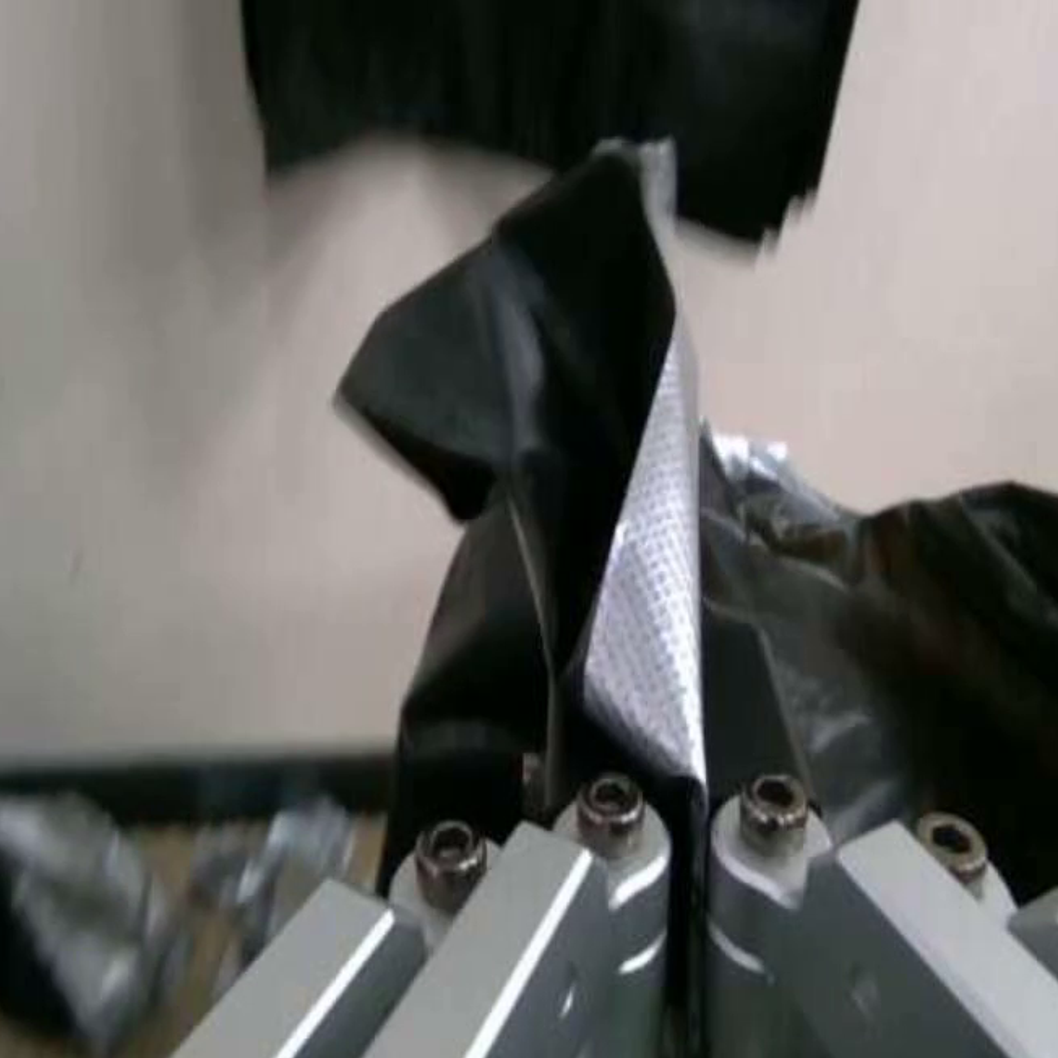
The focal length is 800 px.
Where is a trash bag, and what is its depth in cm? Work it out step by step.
Position in the image: (734, 78)
Edges: (262, 120), (830, 120)
Apparent span = 830 - 262 = 568 px
Actual span: about 24.3 cm
Depth = focal length * actual span / apparent span = 800 * 24.3 / 568 = 34.2 cm
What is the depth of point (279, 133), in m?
0.327
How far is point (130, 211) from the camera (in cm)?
39.4
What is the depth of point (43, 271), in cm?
39.5
